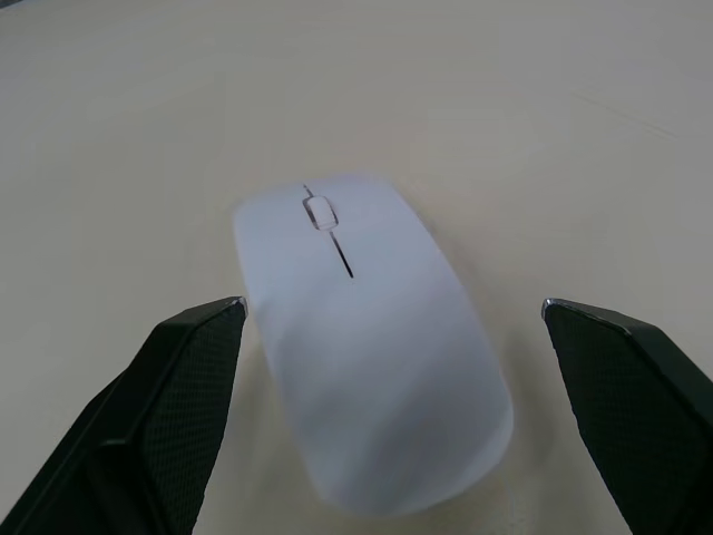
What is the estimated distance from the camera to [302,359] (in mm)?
96

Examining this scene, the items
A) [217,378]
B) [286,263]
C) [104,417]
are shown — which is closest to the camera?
[104,417]

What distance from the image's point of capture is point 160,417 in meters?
0.06

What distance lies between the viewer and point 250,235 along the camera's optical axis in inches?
5.08

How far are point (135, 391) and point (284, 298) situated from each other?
0.05 metres

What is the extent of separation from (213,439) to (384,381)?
35 mm

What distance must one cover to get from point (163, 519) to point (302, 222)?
0.08m

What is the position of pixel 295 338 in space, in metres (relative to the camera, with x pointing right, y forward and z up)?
(-0.014, 0.099, -0.016)

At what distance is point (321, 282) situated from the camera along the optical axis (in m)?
0.11

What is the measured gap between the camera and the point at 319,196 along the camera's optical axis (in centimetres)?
14.0

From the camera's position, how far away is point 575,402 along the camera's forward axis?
0.09 metres

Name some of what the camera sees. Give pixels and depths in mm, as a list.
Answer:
- white mouse (368, 357): 93 mm

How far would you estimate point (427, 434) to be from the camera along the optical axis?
87 mm

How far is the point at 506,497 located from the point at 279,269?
0.07m

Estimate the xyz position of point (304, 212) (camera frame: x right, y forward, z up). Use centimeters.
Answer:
(-1.6, 13.7, 1.7)

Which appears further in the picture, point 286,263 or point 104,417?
point 286,263

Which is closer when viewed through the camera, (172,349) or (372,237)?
(172,349)

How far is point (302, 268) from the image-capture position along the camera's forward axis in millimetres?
114
